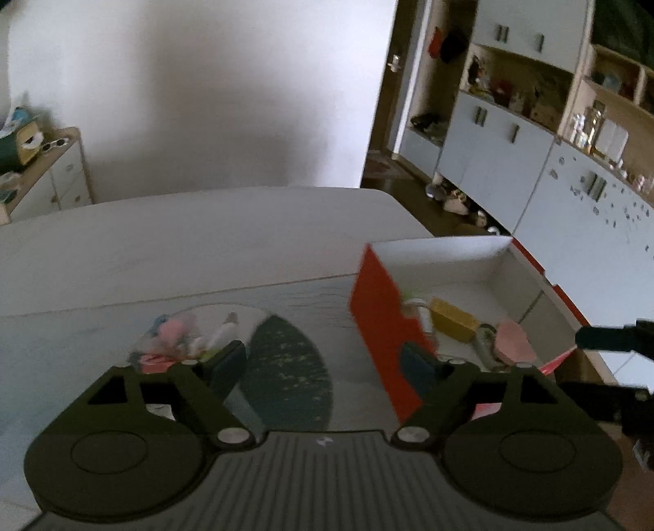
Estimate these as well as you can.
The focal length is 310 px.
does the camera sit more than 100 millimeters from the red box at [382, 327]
Yep

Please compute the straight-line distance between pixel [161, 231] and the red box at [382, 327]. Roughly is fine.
398 millimeters

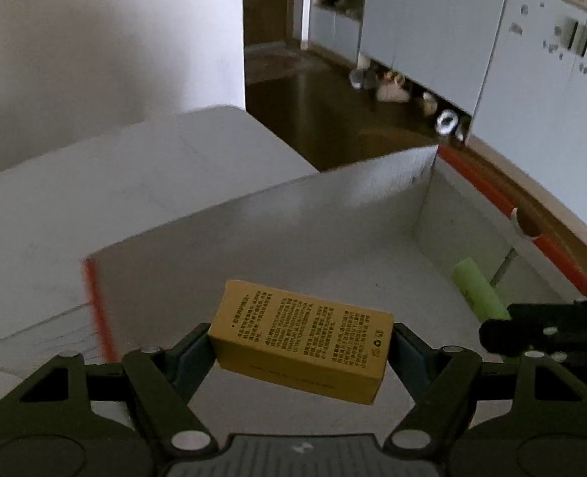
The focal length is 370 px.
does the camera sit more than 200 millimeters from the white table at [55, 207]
Yep

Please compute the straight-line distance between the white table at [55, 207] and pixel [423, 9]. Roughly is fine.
2040 millimeters

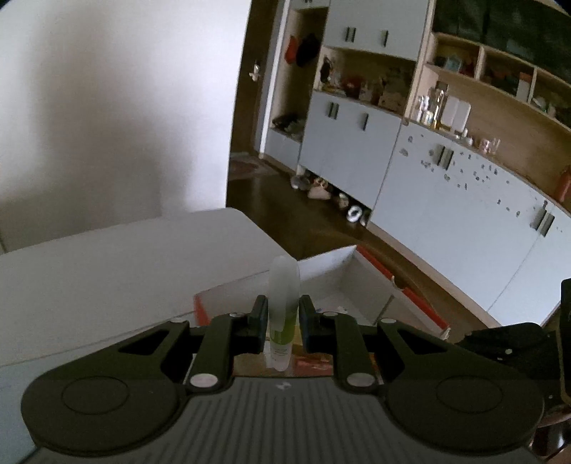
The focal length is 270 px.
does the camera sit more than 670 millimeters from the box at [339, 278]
Nope

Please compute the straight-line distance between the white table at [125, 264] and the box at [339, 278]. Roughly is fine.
396 millimeters

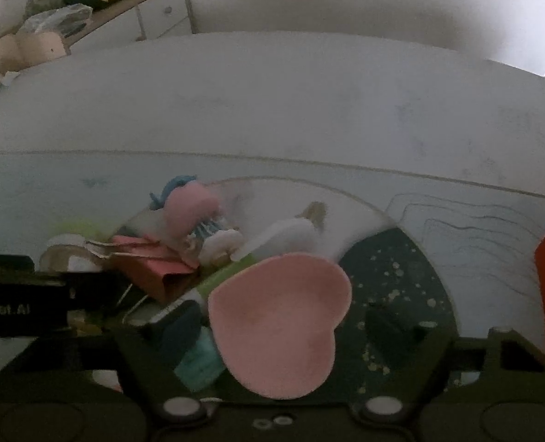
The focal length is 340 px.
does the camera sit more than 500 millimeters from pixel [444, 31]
Yep

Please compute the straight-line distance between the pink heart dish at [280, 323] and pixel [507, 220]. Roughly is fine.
180 millimeters

